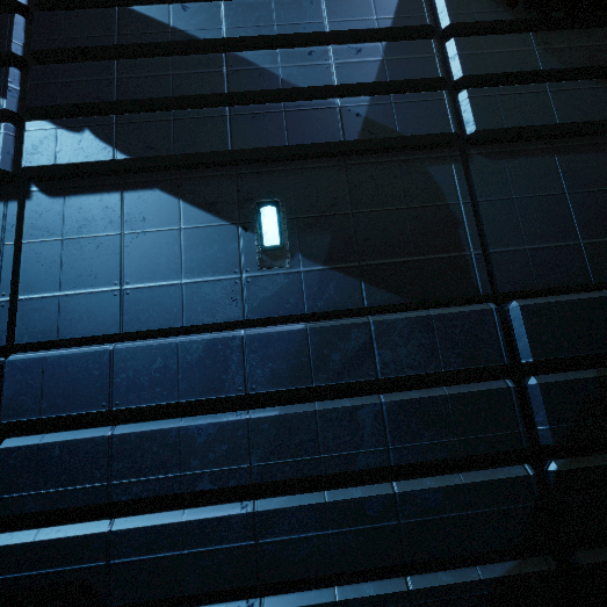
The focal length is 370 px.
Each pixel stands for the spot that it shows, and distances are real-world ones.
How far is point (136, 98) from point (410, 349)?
4964mm

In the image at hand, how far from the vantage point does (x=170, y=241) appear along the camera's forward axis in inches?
195

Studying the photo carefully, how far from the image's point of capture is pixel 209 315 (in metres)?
4.68

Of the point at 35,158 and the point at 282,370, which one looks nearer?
the point at 282,370

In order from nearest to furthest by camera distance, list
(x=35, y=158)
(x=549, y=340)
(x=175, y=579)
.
(x=175, y=579)
(x=549, y=340)
(x=35, y=158)

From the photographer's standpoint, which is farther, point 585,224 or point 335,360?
point 585,224

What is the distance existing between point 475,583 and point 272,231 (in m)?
4.52

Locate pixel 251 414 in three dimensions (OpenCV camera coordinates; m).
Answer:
(-0.58, 1.25, 4.15)

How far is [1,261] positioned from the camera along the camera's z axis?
4.96m

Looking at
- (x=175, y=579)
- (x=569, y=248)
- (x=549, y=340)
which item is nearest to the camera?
(x=175, y=579)

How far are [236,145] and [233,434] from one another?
3676 millimetres

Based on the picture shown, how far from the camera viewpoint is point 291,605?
3.62 m

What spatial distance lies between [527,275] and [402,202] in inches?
74.8

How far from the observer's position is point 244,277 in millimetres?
4799

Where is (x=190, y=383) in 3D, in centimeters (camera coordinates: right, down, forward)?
(-126, 91, 424)

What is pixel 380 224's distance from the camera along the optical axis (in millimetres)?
4949

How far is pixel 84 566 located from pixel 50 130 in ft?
17.2

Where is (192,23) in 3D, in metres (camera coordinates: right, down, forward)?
(-1.60, -4.05, 5.67)

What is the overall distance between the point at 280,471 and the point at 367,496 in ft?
3.17

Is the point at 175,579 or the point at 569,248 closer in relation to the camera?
the point at 175,579

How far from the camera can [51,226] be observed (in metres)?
5.07

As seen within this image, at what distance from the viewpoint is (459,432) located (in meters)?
3.99

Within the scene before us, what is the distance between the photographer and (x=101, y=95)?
5.36 m
